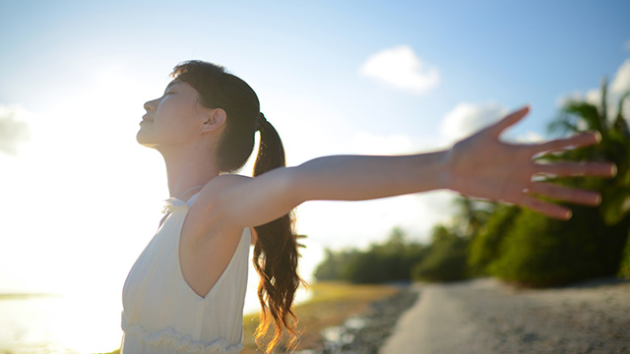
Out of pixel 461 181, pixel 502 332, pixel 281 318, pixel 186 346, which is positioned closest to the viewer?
pixel 461 181

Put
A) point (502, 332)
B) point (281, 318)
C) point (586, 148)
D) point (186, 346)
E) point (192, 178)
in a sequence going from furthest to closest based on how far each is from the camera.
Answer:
point (586, 148), point (502, 332), point (281, 318), point (192, 178), point (186, 346)

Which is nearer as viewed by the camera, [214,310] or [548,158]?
[214,310]

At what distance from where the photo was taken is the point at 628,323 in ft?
24.7

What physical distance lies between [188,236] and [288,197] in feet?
1.54

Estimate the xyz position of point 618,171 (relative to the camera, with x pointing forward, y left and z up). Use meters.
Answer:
(14.98, -11.44, 0.20)

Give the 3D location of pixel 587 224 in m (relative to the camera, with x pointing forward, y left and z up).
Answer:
(16.03, -10.98, -1.93)

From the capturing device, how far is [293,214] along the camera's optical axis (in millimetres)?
2023

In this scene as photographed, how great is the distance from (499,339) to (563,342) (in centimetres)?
113

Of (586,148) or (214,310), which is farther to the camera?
(586,148)

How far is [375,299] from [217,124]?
27.2 meters

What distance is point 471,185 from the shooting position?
972 millimetres

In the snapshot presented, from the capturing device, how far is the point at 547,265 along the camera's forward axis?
16312 mm

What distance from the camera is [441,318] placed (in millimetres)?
12375

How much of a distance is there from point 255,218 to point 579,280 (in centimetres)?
1882

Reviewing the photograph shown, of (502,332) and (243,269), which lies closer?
(243,269)

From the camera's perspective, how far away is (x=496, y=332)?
27.5 ft

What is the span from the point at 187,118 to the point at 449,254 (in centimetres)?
4621

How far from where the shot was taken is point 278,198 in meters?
1.08

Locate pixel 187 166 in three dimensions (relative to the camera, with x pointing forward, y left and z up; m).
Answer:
(1.66, 0.53, 0.04)

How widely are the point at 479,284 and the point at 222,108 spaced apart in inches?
1273

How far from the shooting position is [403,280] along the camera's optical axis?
199ft

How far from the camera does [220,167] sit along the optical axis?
1.73 m
